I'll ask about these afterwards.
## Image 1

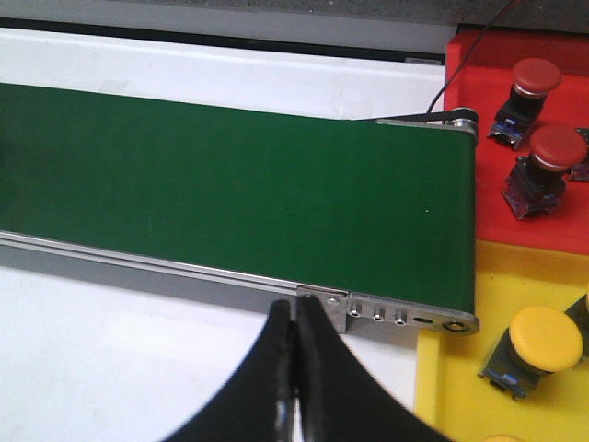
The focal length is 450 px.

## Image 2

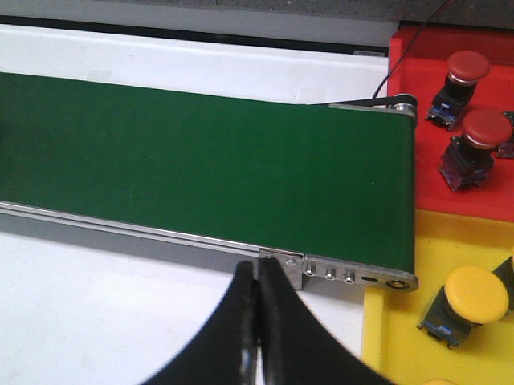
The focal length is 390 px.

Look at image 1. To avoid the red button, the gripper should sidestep left.
